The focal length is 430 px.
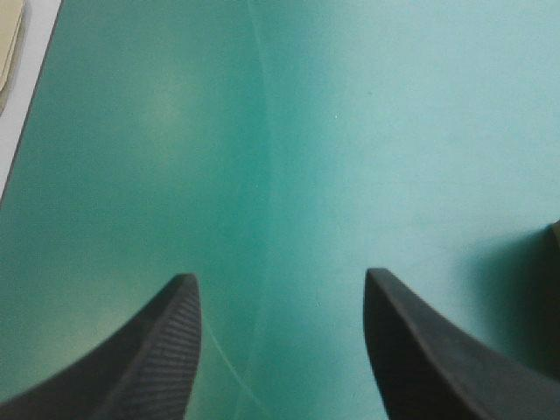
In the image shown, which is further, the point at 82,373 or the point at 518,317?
the point at 518,317

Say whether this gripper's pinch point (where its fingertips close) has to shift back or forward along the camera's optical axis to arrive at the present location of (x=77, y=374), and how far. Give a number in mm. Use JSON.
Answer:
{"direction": "back", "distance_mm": 47}

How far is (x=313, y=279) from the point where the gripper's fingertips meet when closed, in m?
0.171

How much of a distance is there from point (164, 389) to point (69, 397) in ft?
0.086

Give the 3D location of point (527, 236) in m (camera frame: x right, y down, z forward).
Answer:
(0.166, 0.032, 0.290)

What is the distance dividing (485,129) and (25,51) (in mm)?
368

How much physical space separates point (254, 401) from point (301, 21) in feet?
0.928

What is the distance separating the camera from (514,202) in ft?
0.976

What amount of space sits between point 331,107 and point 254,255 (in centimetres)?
12.6

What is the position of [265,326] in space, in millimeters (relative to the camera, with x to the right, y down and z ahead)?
(-7, 89, 278)

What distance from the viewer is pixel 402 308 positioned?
0.302 feet

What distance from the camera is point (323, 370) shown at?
26.8 cm

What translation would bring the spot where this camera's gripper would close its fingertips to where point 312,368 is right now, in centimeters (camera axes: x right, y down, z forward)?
(2.1, 8.0, 14.9)

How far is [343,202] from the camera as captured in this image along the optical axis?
30.3 cm

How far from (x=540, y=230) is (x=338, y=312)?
0.478ft

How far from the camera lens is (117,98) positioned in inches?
13.36

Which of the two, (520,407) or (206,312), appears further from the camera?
(206,312)

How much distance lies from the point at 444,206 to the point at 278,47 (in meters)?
0.176

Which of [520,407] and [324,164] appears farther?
[324,164]

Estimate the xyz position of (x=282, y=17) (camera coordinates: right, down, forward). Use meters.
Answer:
(0.005, -0.140, 0.357)

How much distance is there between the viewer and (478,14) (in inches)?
13.74

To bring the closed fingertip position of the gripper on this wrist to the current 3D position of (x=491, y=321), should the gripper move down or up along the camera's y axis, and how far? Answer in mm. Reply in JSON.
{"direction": "down", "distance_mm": 52}

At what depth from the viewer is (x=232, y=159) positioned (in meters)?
0.318

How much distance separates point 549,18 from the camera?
1.131 feet

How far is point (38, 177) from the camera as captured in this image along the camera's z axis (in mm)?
321
